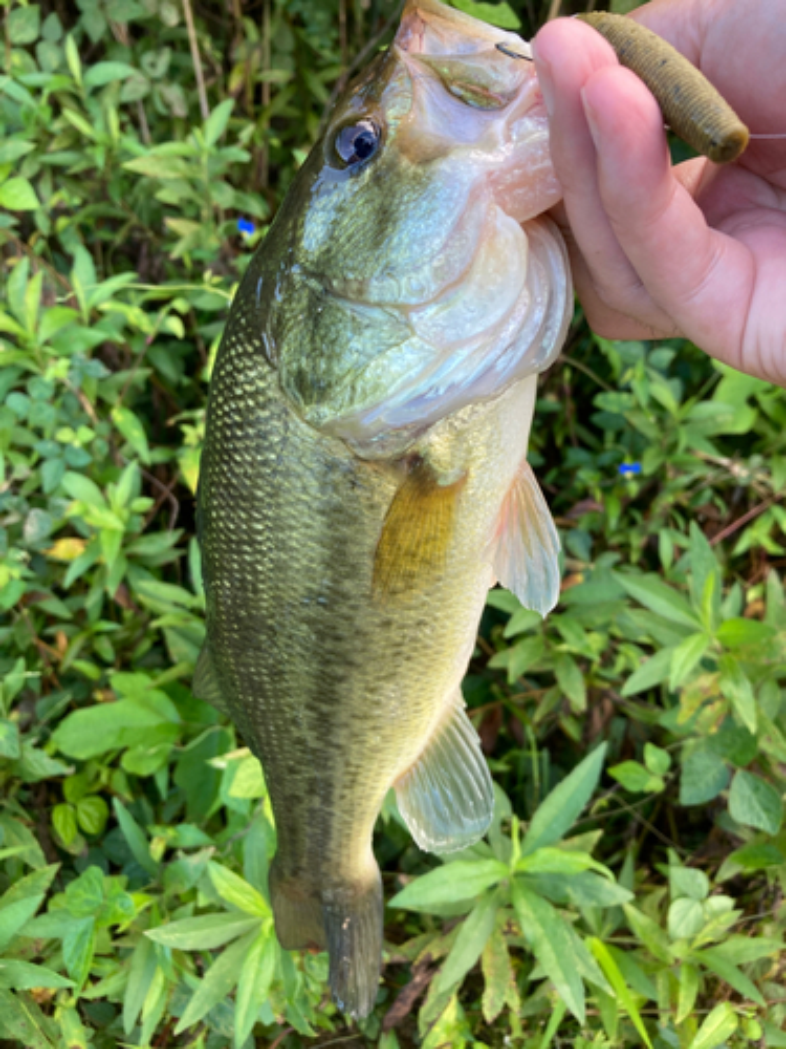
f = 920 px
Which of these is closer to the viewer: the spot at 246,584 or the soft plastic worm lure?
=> That's the soft plastic worm lure.
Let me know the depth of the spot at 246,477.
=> Looks like 0.332 m.
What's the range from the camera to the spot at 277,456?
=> The camera is 0.324 m from the spot at 277,456.
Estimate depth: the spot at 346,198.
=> 0.302 m.
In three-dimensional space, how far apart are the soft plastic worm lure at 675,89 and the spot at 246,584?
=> Approximately 0.217 m.
